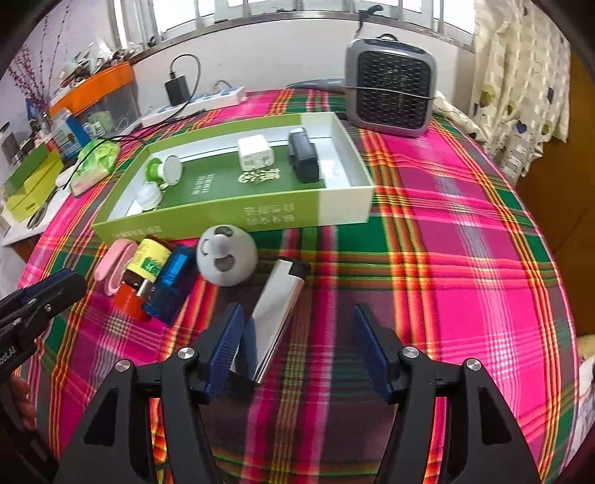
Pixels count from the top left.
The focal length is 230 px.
- The point at column 479, row 217 — depth?
- About 16.4 cm
- How far is the point at column 455, row 271 from the point at column 411, row 312?
- About 5.2 cm
- I need the actual distance from the point at column 415, row 96 to the point at column 479, row 217, not the on-screen one.
- About 16.3 cm
- What is the distance between the camera and the point at column 415, row 96?
- About 20.3 cm
- How far off is the point at column 208, row 116 from the point at column 428, row 132?
- About 38.7 cm
- So how far away from us is the point at column 455, row 271 in this picture?
- About 13.5 cm
- what depth is the point at column 428, row 132 at
- About 27.6 cm
